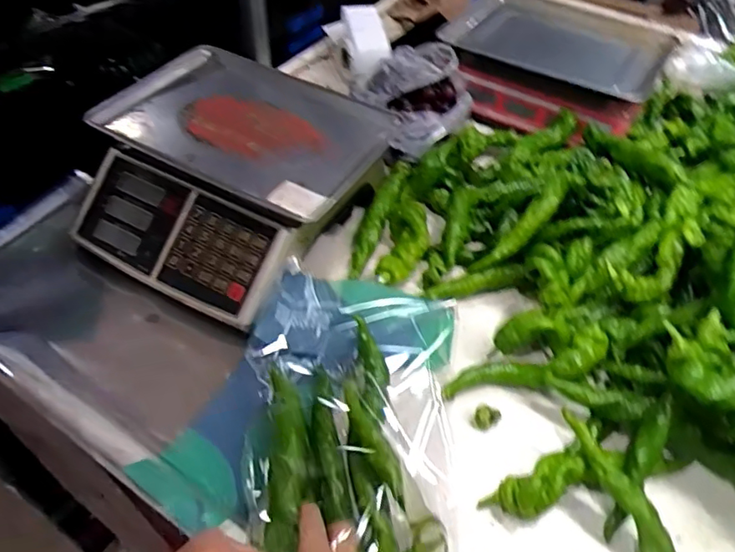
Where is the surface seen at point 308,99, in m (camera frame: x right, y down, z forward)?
(-0.079, -0.238, 0.780)

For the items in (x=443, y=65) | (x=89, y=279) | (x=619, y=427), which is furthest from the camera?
(x=443, y=65)

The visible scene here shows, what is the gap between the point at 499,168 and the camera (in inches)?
32.47

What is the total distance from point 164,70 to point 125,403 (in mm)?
451

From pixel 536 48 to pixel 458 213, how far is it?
1.322 feet

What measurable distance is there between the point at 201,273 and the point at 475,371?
1.075 ft

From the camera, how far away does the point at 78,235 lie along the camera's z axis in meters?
0.721

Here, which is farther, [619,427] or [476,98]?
[476,98]

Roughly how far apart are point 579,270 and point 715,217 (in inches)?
5.92

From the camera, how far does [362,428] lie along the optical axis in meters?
0.543

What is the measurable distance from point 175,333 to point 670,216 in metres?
0.596

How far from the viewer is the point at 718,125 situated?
85.6 centimetres

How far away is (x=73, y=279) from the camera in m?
0.727

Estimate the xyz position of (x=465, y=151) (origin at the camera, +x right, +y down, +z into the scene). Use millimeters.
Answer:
(132, -167, 778)

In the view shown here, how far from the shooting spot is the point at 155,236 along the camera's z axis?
27.20 inches

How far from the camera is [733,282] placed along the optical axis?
21.57 inches

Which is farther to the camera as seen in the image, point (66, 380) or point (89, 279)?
point (89, 279)

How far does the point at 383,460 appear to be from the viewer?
50.9cm

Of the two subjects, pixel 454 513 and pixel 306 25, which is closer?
pixel 454 513

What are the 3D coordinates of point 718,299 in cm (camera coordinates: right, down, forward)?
(33.5, 2.3, 55.2)

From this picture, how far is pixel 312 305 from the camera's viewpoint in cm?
66.0

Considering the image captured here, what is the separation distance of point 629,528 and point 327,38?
0.915 metres

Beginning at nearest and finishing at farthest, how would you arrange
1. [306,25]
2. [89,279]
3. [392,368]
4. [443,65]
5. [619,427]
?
[619,427] < [392,368] < [89,279] < [443,65] < [306,25]
